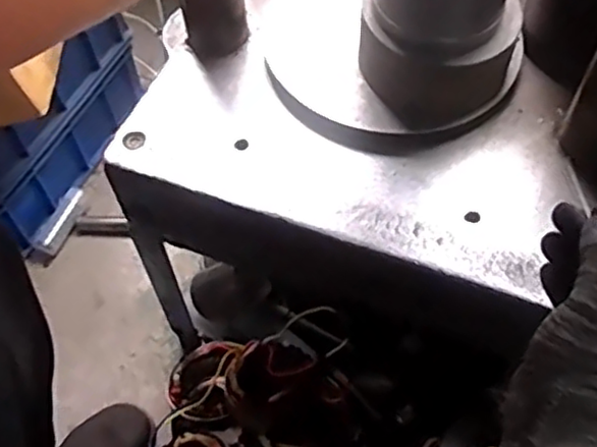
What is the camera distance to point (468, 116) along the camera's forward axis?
2.091ft

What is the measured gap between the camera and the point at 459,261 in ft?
1.911

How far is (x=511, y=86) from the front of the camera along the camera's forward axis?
0.659m

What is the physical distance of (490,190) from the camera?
2.017ft

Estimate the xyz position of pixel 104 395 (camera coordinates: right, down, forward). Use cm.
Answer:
(-26.7, 23.7, 98.1)

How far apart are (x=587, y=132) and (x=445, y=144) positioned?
0.129 m

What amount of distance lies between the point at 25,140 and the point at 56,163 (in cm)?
10.3

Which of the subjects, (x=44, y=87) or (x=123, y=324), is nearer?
(x=44, y=87)

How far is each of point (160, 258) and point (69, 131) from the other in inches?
15.03

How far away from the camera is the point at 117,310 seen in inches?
41.49

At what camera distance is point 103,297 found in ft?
3.484

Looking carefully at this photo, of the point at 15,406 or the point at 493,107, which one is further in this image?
the point at 493,107

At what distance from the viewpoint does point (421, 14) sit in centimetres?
78.3

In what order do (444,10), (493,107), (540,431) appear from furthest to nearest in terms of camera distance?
(444,10) → (493,107) → (540,431)

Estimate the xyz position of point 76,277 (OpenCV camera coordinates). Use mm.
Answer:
(-338, 82, 1077)

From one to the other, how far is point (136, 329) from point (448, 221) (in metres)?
0.591

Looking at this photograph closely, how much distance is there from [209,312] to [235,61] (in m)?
0.376

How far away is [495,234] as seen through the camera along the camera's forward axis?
59.4cm

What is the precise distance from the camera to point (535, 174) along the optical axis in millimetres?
620

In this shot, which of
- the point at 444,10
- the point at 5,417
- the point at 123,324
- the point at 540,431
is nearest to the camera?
the point at 540,431

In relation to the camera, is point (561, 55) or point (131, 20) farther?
point (131, 20)

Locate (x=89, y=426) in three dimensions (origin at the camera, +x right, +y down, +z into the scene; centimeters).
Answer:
(-27.2, 26.4, 93.0)

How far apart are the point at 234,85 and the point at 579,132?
1.105ft
